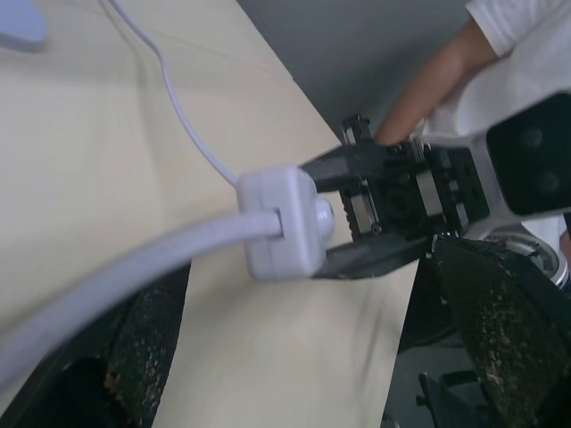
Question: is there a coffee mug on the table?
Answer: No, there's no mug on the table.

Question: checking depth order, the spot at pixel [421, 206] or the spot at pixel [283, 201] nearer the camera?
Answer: spot at pixel [283, 201]

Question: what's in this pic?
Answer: A black robot gripper at a small white box with cords running from it, above a pale tabletop, with a person in a white top behind.

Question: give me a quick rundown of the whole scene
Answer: A pale tabletop fills much of the view, with a small white box and its white cords in the middle and a black two-fingered robot gripper reaching in from the right. The camera's own dark, rough-textured fingers show at the bottom left and on the right. Someone in a white top is at the upper right, and part of a pale bluish object shows at the top left.

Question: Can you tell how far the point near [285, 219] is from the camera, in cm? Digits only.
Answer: 8.0

